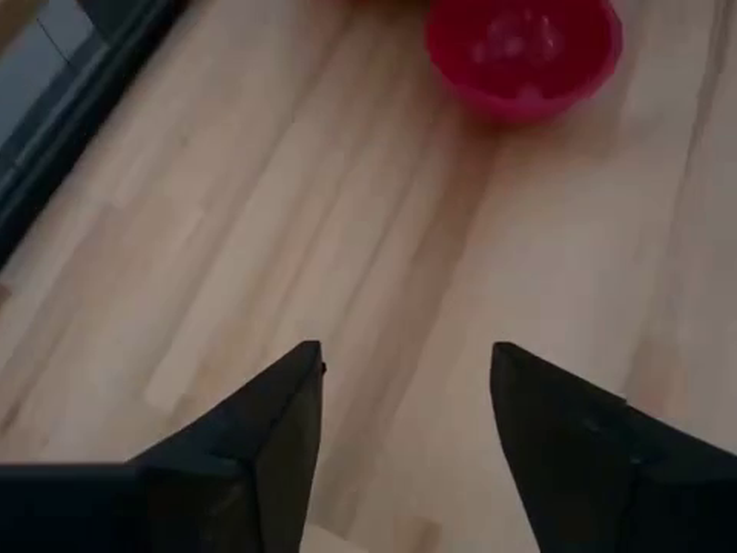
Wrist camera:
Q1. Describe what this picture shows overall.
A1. Two dark gripper jaws reach in from the bottom over a light wooden surface with visible plank strips. A bright pink-red bowl sits near the top, partly cut off by the edge of the photo. A dark edge runs diagonally across the upper left corner, with a greyish area beyond it.

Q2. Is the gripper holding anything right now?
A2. No, its jaws are open with nothing between them but a view of the wooden surface.

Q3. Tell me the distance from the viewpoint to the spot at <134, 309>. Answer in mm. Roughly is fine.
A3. Approximately 307mm

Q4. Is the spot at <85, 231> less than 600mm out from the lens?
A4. Yes

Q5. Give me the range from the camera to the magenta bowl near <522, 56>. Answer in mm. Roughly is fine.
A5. Approximately 331mm

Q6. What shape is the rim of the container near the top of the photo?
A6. The rim is round, with a slightly scalloped or wavy edge.

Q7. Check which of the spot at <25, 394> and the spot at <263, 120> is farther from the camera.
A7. The spot at <263, 120>

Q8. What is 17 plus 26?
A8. 17 plus 26 is 43.

